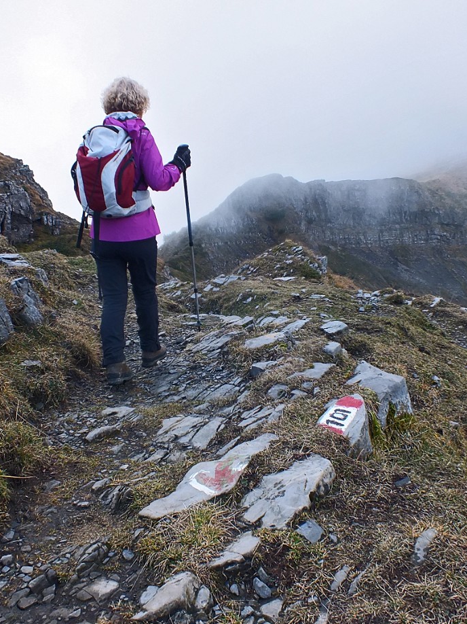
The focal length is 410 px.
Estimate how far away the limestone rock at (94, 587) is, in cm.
289.3
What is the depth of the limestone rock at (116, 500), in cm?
388.9
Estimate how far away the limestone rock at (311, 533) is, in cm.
312.1
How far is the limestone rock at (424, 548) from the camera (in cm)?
296.1
